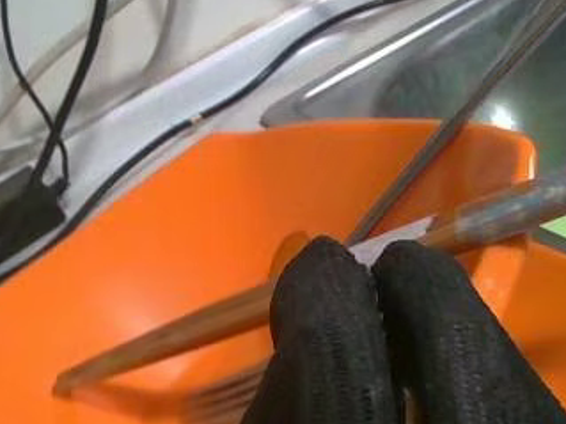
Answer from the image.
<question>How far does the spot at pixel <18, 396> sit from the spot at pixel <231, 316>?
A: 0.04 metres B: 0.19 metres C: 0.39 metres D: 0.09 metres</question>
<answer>D</answer>
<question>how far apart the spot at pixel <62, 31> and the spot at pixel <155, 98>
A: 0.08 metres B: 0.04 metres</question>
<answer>A</answer>
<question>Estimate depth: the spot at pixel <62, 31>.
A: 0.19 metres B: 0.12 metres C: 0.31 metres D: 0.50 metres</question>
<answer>D</answer>
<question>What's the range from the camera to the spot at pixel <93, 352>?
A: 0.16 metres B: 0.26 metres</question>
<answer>B</answer>
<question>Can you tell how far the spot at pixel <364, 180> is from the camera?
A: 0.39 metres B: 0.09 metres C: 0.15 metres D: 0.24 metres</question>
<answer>D</answer>
